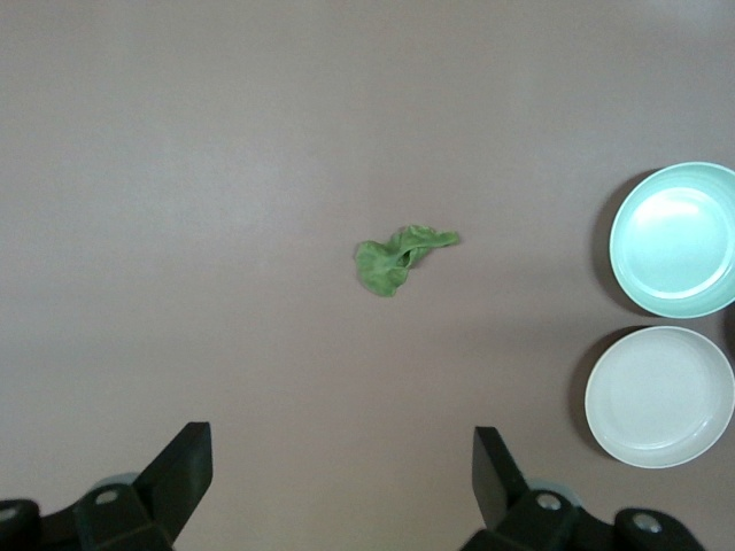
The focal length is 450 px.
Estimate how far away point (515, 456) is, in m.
0.627
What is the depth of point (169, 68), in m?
0.570
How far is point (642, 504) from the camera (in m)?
0.631
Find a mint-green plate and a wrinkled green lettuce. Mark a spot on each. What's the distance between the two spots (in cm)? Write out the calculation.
Mint-green plate: pixel (672, 235), depth ≈ 57.6 cm
Wrinkled green lettuce: pixel (384, 263), depth ≈ 58.1 cm
Gap across the image ≈ 37.8 cm
Depth gap = 58.1 − 57.6 = 0.5 cm
Distance = √(gap across the image² + depth gap²) = √(37.8² + 0.5²) = 37.8 cm
